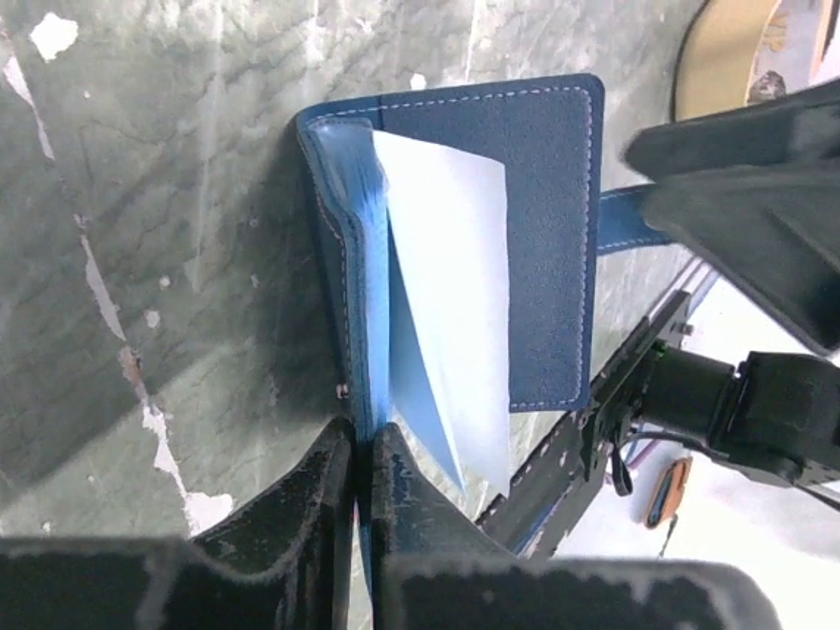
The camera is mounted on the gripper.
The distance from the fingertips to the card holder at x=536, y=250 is 6.8 cm.
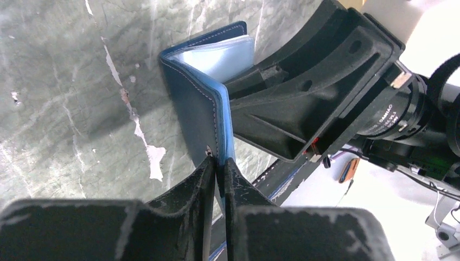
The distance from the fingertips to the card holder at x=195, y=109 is 3.6 cm.
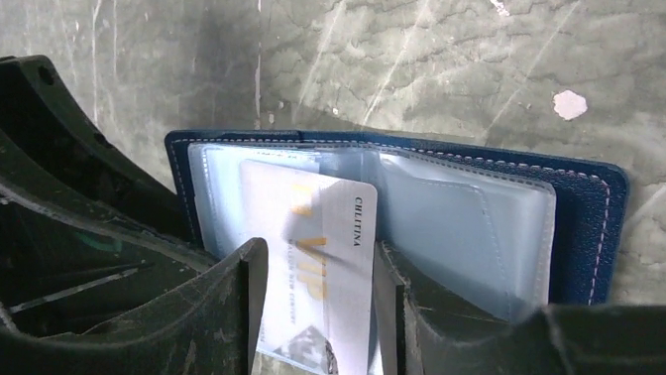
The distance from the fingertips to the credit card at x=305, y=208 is 1.5 cm.
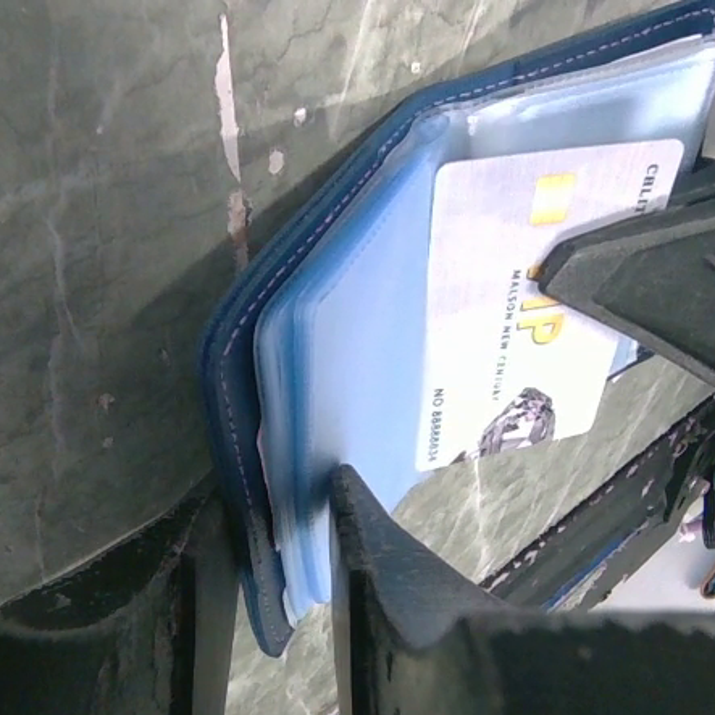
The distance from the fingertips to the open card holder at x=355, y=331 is 3.7 cm.
